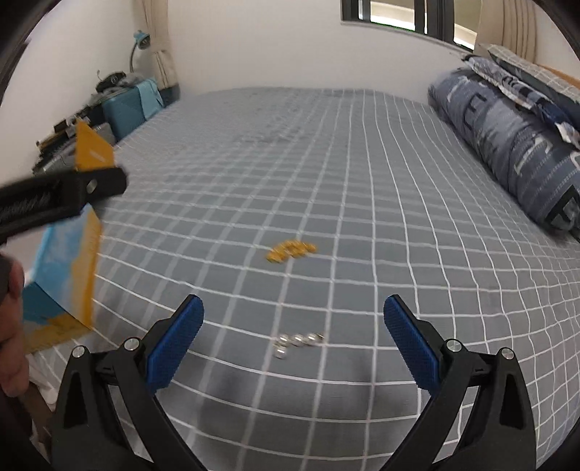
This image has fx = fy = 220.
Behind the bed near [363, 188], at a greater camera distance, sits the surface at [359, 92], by 494 mm.
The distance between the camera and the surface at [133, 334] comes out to 188 mm.
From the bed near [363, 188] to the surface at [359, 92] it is 801 mm.
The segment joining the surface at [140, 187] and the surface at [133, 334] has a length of 371 mm.
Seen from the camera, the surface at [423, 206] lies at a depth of 351 mm.
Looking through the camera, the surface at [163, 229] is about 312 mm away.
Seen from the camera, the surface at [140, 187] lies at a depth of 422 mm.
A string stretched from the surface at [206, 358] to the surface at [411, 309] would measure 220 mm.
